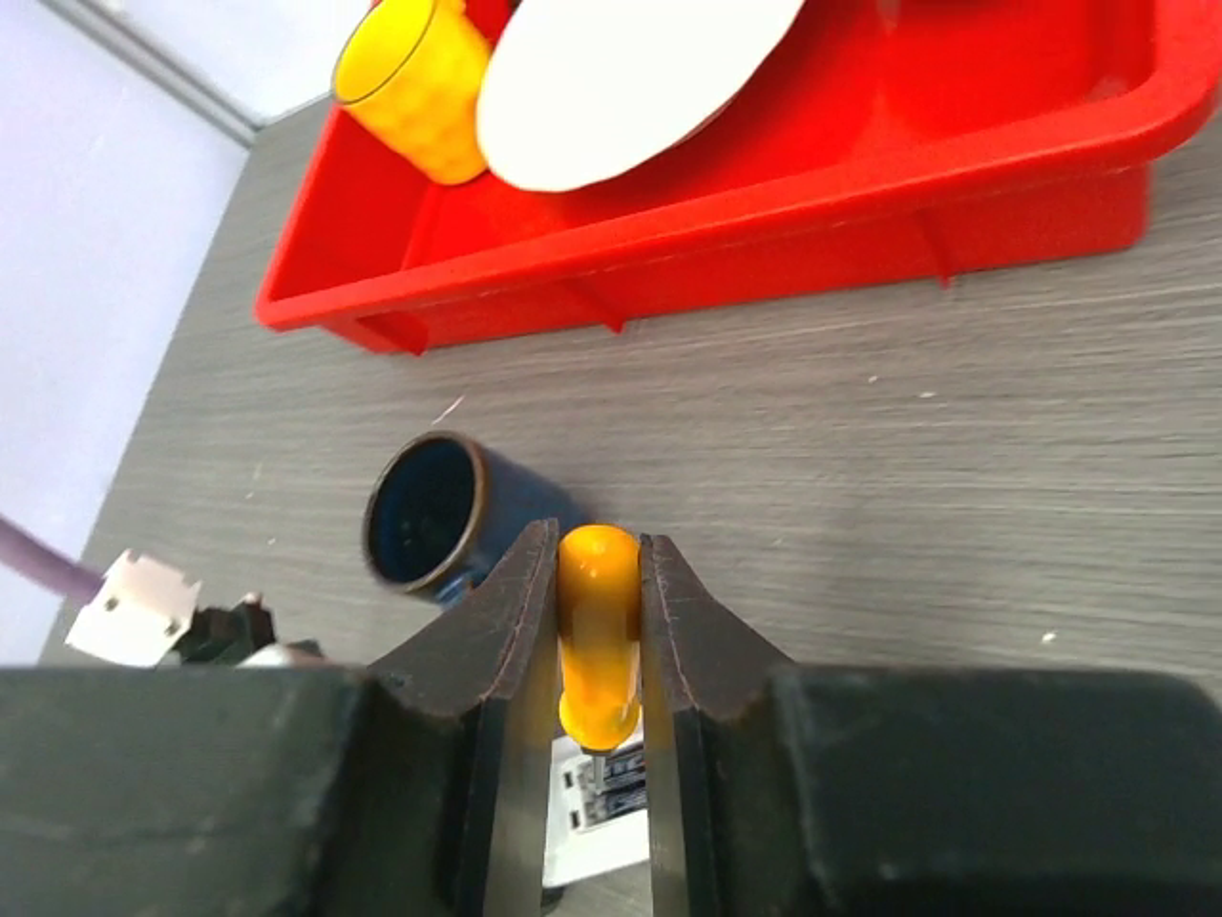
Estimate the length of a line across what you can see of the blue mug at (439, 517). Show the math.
Physical span ≈ 7.0 cm
Endpoints: (366, 562), (521, 468)
Span in the image = √((521 − 366)² + (562 − 468)²) = 181 px
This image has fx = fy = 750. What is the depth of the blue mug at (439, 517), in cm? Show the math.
Depth = focal length × physical span / span in the image = 750 × 7.0 / 181 = 29.0 cm
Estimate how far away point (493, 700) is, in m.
0.07
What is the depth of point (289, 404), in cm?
52.5
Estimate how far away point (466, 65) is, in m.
0.43
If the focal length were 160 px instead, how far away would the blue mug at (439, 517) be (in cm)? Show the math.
Depth = focal length × physical span / span in the image = 160 × 7.0 / 181 = 6.2 cm
